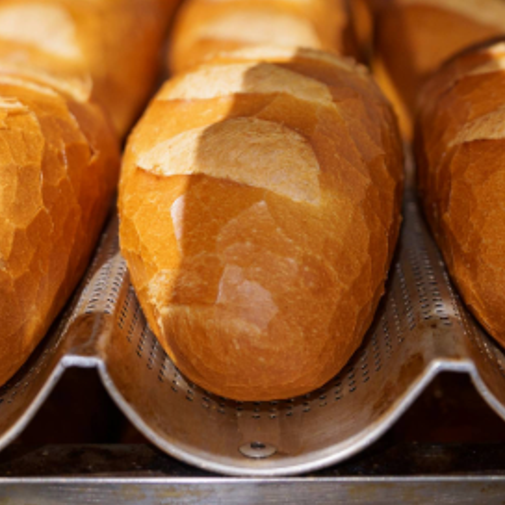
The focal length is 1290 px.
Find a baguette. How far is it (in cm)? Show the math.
Pixel: (260, 218)
Opposite edges: (242, 396), (279, 54)
Apparent span = √((279 − 242)² + (396 − 54)²) = 344 px
True span ≈ 12.5 cm
Distance from the camera = focal length × true span ÷ apparent span = 1290 × 12.5 ÷ 344 = 46.9 cm
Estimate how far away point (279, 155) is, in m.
0.476
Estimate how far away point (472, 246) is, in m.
0.485
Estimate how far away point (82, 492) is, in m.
0.450
